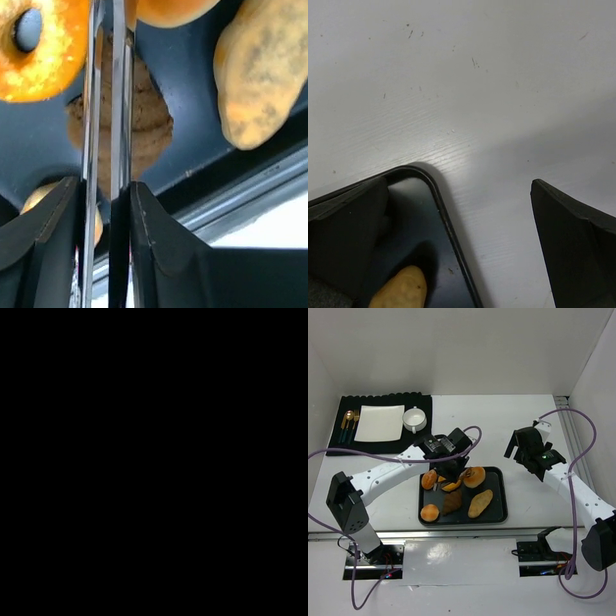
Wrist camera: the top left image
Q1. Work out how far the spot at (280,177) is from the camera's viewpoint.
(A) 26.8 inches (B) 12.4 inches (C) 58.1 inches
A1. B

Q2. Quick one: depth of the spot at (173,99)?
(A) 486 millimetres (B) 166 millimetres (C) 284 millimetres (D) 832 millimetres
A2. C

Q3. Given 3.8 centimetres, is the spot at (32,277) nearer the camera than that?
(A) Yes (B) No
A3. B

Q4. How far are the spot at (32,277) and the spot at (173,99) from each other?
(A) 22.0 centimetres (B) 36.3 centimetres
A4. A

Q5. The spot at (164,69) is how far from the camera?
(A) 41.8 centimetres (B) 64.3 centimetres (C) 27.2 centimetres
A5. C

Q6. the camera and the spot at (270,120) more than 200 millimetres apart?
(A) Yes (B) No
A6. A

